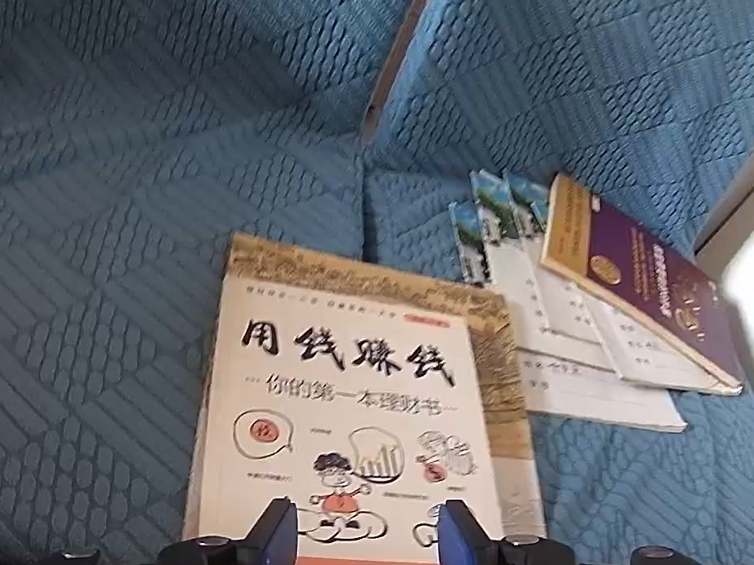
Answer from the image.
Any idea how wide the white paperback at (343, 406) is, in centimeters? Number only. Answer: 15.2
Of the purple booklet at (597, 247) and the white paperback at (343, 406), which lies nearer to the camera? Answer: white paperback
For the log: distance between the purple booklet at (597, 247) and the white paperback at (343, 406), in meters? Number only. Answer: 0.313
